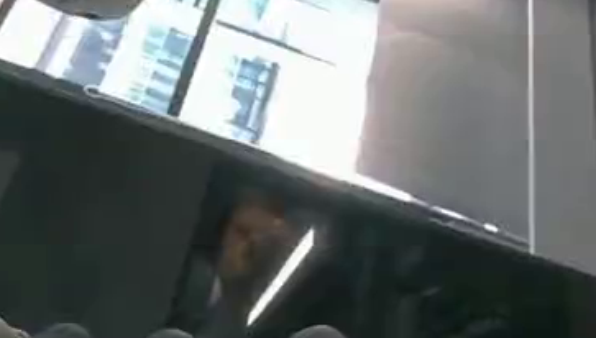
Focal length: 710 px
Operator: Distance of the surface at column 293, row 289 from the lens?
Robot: 40.1 cm
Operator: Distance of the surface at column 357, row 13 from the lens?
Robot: 374.6 cm
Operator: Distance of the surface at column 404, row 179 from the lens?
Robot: 313.1 cm
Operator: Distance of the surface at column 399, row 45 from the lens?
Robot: 350.7 cm
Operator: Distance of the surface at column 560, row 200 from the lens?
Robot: 310.9 cm
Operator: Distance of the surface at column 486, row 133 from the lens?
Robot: 334.1 cm
